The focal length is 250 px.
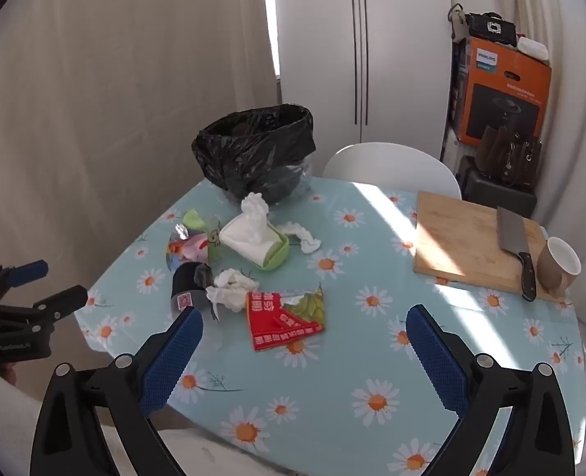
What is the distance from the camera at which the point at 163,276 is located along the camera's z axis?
43.2 centimetres

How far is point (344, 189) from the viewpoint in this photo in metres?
0.596

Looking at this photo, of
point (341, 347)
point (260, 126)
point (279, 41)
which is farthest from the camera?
point (279, 41)

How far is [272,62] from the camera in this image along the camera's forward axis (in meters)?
1.219

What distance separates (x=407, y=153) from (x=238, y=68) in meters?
0.877

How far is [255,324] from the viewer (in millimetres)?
328

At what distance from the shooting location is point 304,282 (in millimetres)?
397

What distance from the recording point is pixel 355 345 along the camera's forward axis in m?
0.308

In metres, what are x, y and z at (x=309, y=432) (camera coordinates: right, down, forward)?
(0.017, 0.223, 0.226)

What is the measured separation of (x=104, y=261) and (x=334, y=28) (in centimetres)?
149.4

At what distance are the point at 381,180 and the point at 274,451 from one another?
2.094ft

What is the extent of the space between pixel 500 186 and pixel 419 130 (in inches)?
24.27

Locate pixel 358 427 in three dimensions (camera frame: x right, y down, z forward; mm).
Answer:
(73, 219, 223)

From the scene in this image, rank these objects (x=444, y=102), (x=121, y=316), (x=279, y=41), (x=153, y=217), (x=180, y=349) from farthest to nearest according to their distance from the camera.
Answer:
(x=279, y=41), (x=444, y=102), (x=153, y=217), (x=121, y=316), (x=180, y=349)

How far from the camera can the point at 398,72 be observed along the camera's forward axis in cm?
104.4

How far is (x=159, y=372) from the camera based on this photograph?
6.8 cm

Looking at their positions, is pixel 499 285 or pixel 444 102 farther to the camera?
pixel 444 102

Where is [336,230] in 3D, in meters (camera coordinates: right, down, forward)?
(0.083, -0.015, 0.485)

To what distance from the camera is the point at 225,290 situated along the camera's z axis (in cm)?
34.8

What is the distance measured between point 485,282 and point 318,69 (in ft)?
4.501

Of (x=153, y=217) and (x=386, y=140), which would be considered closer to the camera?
(x=153, y=217)

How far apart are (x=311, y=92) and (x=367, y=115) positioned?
36.1cm
